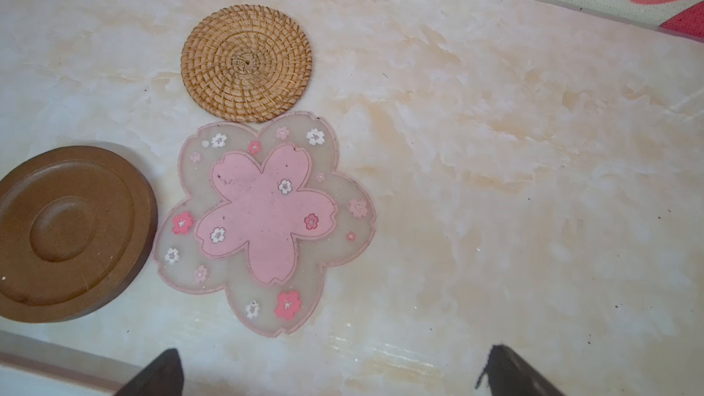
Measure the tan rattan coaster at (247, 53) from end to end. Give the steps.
Real size ≈ 10.7 cm
Edge pixels: (181, 61), (311, 65)
Size in pixels = √((311 − 181)² + (65 − 61)²) = 130 px
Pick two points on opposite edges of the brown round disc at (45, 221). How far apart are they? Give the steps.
Real size ≈ 11.2 cm
Edge pixels: (2, 178), (118, 294)
Size in pixels = √((118 − 2)² + (294 − 178)²) = 164 px
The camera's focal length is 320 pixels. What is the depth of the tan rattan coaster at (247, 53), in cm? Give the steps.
Distance from the camera = focal length × real size ÷ size in pixels = 320 × 10.7 ÷ 130 = 26.3 cm
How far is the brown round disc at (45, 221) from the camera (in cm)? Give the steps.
Distance from the camera = focal length × real size ÷ size in pixels = 320 × 11.2 ÷ 164 = 21.9 cm
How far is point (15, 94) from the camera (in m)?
0.244
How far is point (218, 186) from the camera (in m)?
0.234
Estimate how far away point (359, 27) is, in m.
0.295
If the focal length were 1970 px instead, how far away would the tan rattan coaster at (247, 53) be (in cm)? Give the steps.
Distance from the camera = focal length × real size ÷ size in pixels = 1970 × 10.7 ÷ 130 = 162.1 cm
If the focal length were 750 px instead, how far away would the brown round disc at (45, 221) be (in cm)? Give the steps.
Distance from the camera = focal length × real size ÷ size in pixels = 750 × 11.2 ÷ 164 = 51.2 cm
